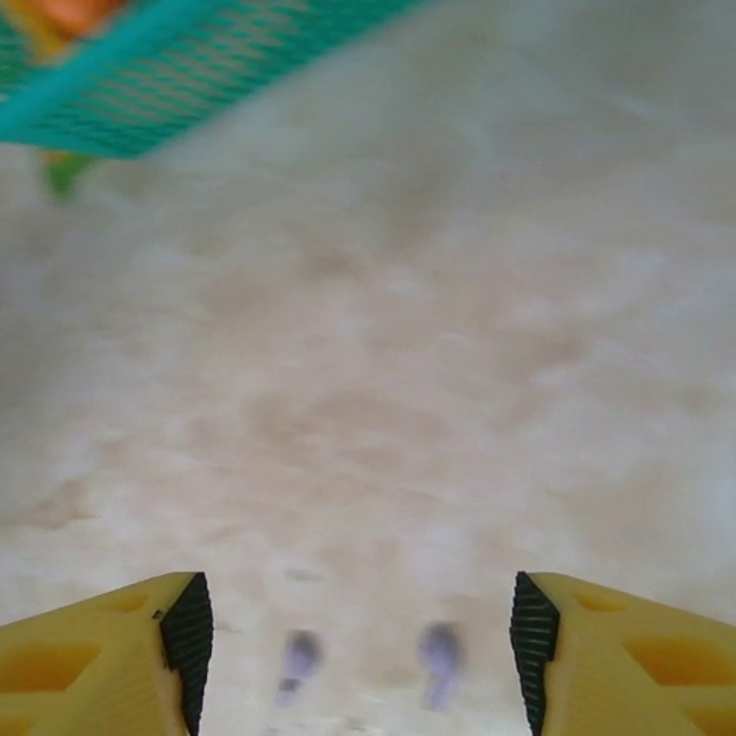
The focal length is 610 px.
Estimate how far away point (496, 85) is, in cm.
27.2
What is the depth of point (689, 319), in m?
0.23
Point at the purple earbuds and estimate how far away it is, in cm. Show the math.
Position in the image: (440, 663)
Opposite edges: (437, 623), (446, 702)
Size in pixels = √((446 − 437)² + (702 − 623)²) = 80 px
Real size ≈ 3.3 cm
Depth = focal length × real size / size in pixels = 610 × 3.3 / 80 = 25.2 cm
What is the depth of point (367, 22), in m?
0.29
